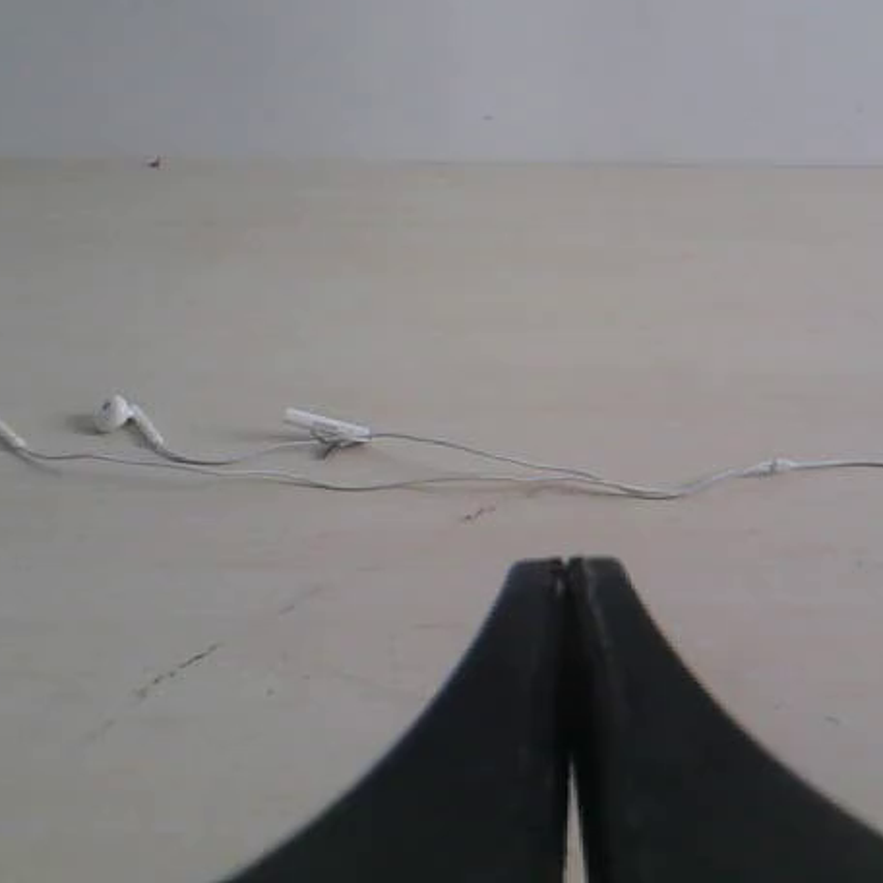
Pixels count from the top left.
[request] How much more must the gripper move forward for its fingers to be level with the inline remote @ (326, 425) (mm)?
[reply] 289 millimetres
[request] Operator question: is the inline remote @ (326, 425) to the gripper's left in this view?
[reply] yes
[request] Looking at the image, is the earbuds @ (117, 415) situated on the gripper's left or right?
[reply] left
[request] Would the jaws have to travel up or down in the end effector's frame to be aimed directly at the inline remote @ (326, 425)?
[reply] down
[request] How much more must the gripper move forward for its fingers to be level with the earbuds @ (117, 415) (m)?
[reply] 0.292 metres
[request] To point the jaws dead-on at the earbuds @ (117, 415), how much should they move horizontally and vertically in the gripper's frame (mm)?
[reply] left 196 millimetres and down 94 millimetres
